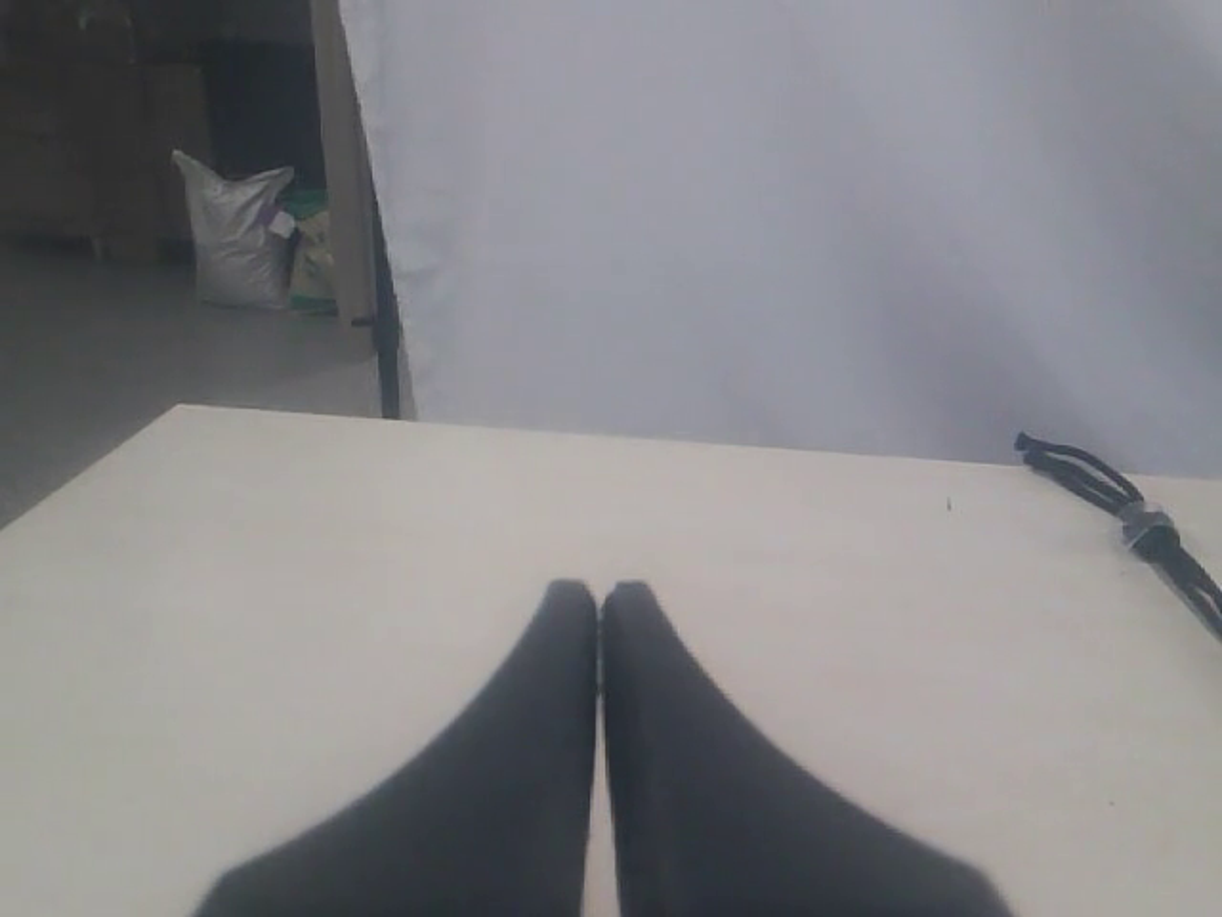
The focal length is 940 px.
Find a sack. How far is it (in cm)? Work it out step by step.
Pixel: (239, 224)
Edge pixels: (225, 305), (233, 183)
Size in the image = √((233 − 225)² + (305 − 183)²) = 122 px
Physical size ≈ 39.2 cm
Distance from the camera = focal length × physical size ÷ size in the image = 940 × 39.2 ÷ 122 = 302.0 cm
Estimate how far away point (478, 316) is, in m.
0.878
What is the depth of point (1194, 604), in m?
0.507
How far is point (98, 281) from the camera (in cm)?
332.5
